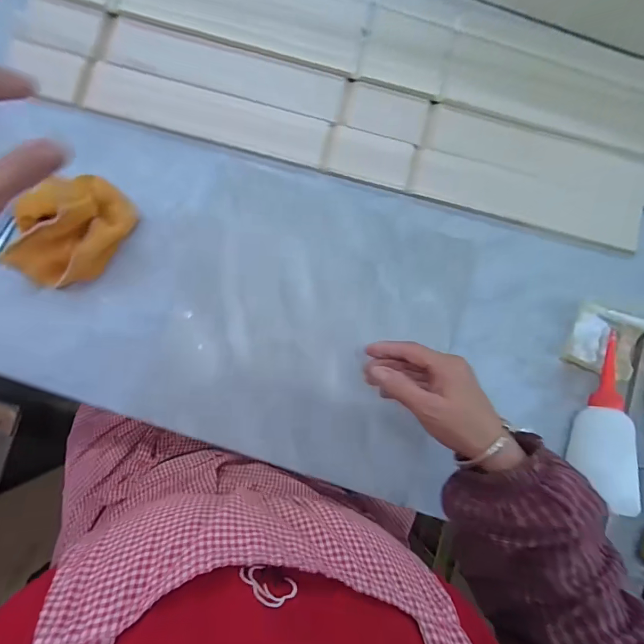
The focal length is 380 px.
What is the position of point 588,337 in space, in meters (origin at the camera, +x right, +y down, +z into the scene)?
(0.296, 0.019, 0.452)

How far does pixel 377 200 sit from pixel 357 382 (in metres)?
0.206

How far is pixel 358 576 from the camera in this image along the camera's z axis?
0.208 metres

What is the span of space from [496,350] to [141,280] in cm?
40.3

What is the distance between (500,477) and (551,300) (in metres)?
0.248

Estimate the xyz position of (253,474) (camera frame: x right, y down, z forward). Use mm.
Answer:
(-69, 152, 368)

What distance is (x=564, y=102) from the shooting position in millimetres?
479

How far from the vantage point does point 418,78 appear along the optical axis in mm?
474

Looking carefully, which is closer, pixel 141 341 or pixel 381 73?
pixel 141 341

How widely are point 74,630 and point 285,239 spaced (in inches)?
14.16

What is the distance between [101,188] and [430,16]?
42.1 cm

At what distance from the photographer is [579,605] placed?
0.275 metres

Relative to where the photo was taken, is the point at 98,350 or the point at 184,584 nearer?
the point at 184,584

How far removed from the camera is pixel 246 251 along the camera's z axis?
1.369 ft

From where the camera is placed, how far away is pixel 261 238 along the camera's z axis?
42.0 cm

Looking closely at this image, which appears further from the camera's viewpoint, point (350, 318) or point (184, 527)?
point (350, 318)

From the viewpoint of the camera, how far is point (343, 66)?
467 millimetres

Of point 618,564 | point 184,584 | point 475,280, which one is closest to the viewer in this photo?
point 184,584

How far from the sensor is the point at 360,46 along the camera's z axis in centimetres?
46.8

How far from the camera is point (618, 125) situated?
47.8 centimetres

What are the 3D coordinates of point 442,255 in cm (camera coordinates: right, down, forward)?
(13.5, -7.4, 45.0)

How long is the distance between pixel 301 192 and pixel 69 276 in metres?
0.263

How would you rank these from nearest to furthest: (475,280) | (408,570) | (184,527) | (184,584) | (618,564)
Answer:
(184,584), (184,527), (408,570), (618,564), (475,280)
